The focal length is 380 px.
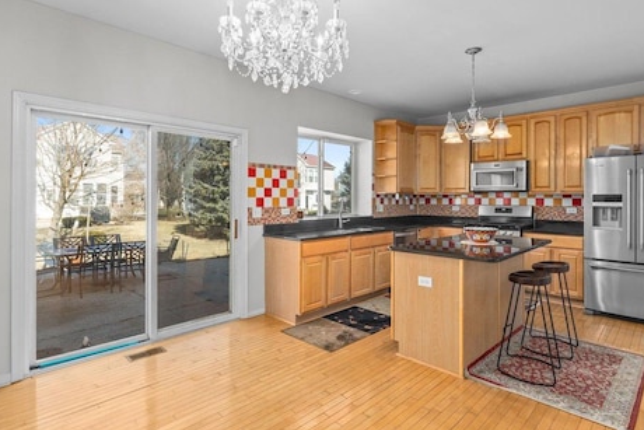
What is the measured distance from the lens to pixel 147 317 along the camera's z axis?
352 centimetres

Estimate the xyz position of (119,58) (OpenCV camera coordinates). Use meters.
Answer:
(-1.68, -1.31, 3.15)

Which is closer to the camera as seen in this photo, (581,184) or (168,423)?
(168,423)

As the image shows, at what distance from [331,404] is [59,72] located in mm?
3071

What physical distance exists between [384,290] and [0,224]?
398cm

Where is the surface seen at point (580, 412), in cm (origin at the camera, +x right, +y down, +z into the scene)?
(157, 119, 236)

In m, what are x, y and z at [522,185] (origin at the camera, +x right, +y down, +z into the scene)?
(2.70, -0.40, 5.08)

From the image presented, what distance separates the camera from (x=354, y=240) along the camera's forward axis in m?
4.58

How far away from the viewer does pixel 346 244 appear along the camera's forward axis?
4.47 metres

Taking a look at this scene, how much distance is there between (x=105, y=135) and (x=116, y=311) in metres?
1.56

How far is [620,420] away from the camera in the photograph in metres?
2.27

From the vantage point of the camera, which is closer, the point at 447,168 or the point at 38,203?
the point at 38,203

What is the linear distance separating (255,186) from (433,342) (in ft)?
7.76

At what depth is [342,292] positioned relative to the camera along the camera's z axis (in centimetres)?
443

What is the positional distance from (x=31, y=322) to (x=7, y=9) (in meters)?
2.23

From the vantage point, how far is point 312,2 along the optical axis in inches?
72.3

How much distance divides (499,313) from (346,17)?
109 inches

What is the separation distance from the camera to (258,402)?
2.53 m

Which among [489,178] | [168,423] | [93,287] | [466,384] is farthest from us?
[489,178]

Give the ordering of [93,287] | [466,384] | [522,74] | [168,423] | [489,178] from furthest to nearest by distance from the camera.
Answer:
[489,178]
[522,74]
[93,287]
[466,384]
[168,423]

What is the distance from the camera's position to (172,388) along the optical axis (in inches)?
107

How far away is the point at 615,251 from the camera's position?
4034 millimetres

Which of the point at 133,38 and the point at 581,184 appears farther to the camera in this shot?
the point at 581,184
